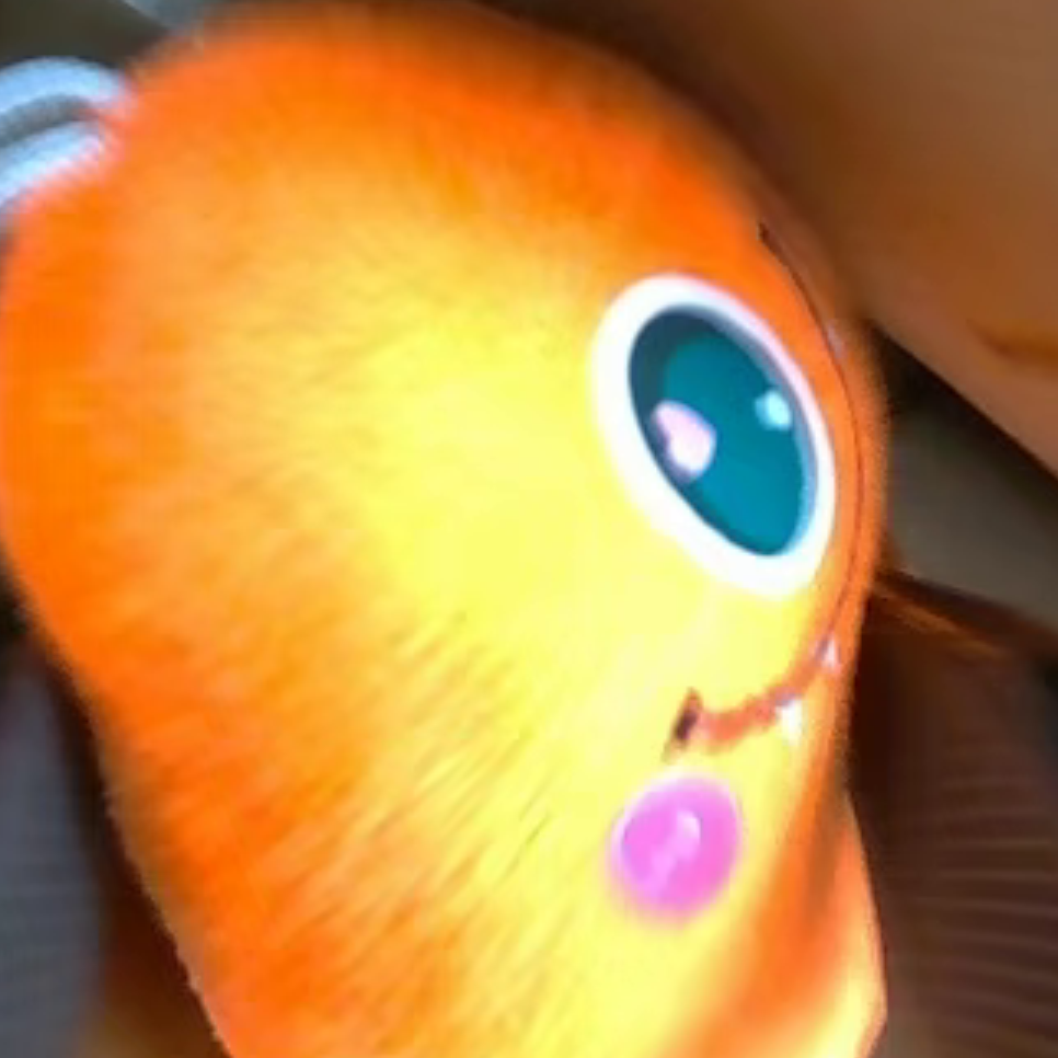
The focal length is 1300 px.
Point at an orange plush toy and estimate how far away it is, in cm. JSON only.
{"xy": [448, 642], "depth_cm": 7.3}
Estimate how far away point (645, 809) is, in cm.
8.0
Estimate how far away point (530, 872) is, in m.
0.078
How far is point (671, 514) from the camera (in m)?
0.083
